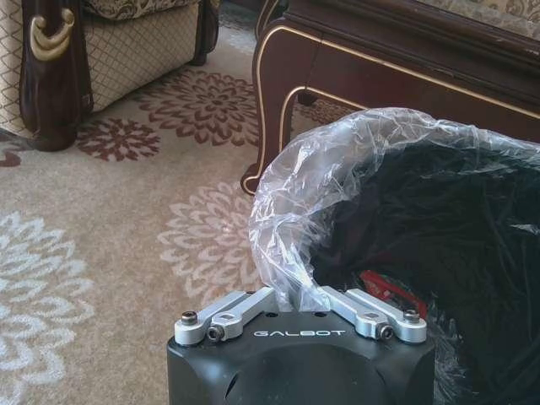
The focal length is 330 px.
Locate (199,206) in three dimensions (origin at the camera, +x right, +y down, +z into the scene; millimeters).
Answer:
(-172, -3, 791)

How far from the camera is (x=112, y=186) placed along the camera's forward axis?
0.767 metres

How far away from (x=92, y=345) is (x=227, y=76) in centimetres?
119.4

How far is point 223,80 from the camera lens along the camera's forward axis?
1.365 m

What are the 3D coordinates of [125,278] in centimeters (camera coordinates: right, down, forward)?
(-26.7, 12.8, 60.4)

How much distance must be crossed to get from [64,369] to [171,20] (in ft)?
3.369

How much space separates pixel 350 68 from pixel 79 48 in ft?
1.967

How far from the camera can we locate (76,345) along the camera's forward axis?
501mm

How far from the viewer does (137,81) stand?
1023 mm

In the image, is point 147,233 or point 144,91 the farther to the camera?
point 144,91

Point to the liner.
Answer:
(337,186)

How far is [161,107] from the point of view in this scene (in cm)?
108.5

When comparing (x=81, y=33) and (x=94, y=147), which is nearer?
(x=81, y=33)

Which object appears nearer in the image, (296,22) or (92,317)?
(92,317)

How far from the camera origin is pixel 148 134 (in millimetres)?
956

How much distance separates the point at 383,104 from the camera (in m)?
0.641

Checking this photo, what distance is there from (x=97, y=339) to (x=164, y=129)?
0.655 meters

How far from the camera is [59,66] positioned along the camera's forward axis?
0.696m
